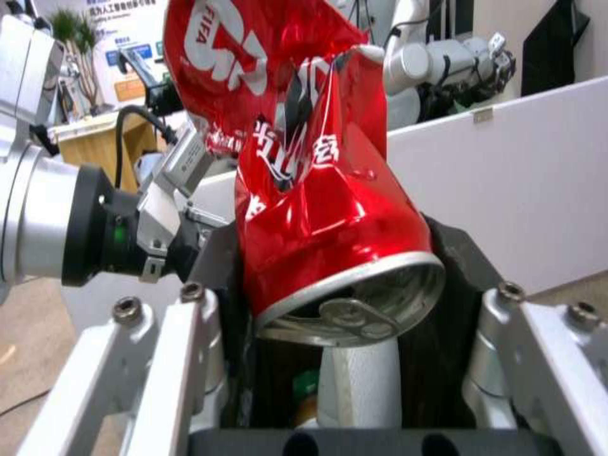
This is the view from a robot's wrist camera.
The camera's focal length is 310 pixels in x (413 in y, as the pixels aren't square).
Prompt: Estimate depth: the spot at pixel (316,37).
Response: Roughly 11.0cm from the viewpoint.

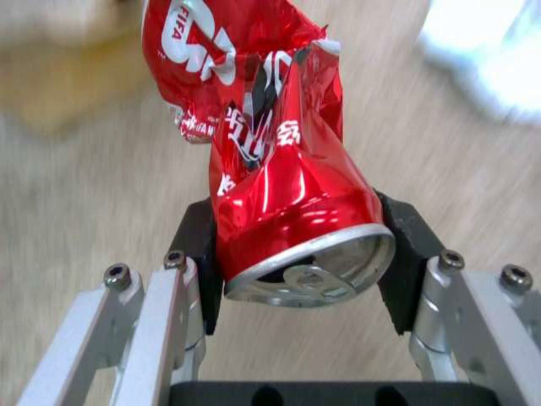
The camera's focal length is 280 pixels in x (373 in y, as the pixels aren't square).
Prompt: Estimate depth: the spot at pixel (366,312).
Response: Roughly 16.8cm from the viewpoint.

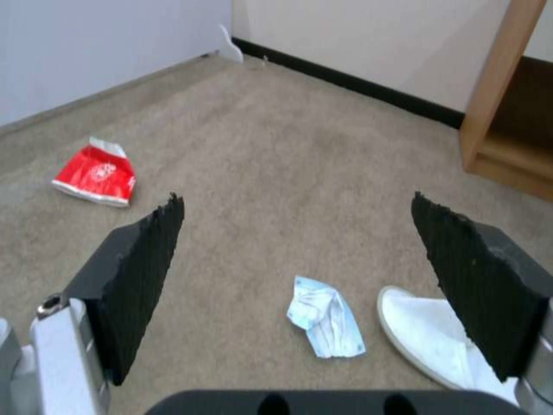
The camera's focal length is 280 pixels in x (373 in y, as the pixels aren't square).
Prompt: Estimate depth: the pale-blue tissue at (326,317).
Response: Roughly 46.9cm from the viewpoint.

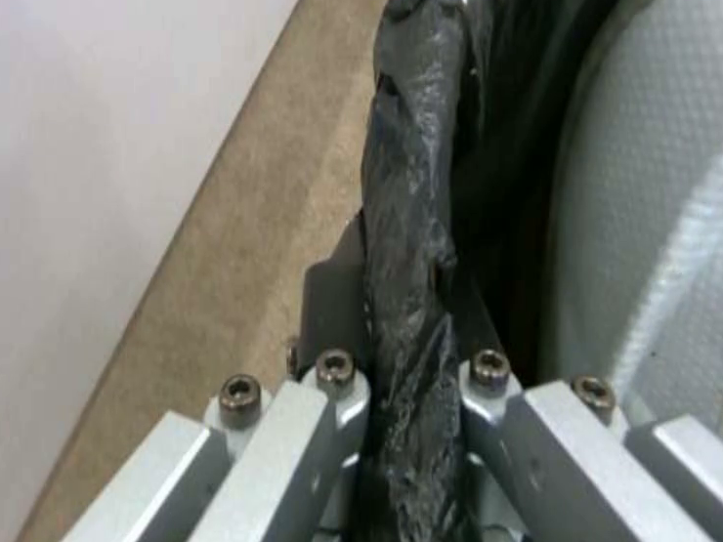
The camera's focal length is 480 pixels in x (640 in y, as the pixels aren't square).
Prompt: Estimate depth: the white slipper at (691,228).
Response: Roughly 12.8cm from the viewpoint.

